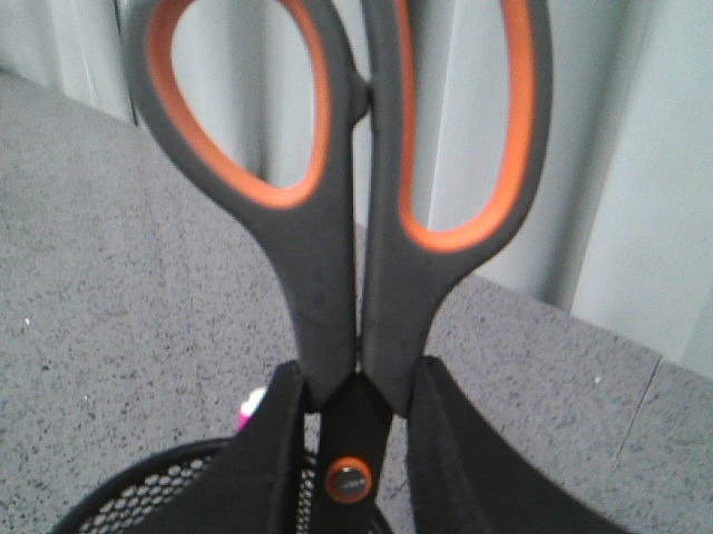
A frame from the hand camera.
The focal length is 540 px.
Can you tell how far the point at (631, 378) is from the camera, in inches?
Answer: ~12.9 in
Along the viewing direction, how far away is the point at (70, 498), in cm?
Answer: ~24.0 cm
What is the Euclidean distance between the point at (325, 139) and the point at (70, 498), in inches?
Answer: ~9.0 in
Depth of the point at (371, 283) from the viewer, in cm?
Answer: ~10.7 cm
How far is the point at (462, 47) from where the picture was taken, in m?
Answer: ~0.341 m
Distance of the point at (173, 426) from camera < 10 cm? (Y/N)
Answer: N
